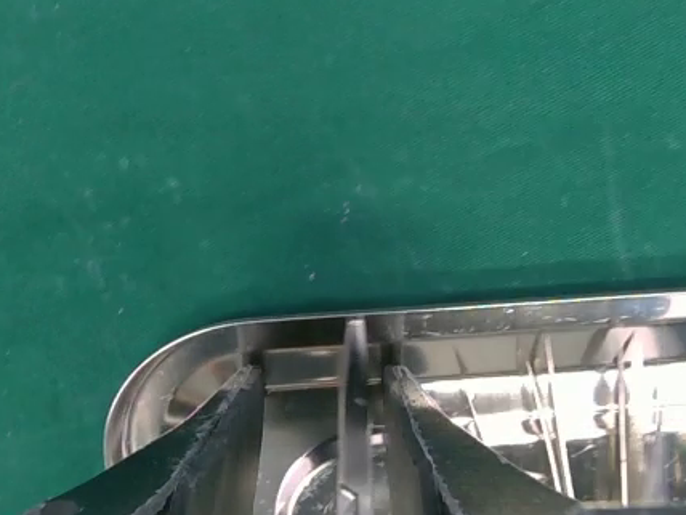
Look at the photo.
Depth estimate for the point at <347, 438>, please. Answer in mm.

approx. 154 millimeters

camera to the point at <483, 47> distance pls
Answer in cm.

approx. 13.5 centimeters

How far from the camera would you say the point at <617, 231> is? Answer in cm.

approx. 14.5 centimeters

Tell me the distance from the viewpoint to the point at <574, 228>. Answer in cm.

approx. 14.5 centimeters

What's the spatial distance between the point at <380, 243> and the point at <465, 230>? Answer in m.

approx. 0.020 meters

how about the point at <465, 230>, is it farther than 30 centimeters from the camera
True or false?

false

